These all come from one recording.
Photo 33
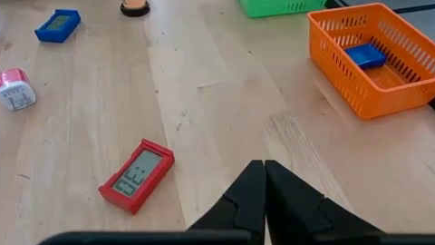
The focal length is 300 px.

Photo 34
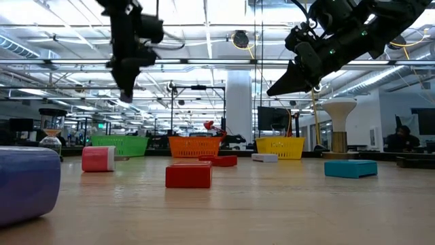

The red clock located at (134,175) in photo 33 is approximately 3.6 cm in width.
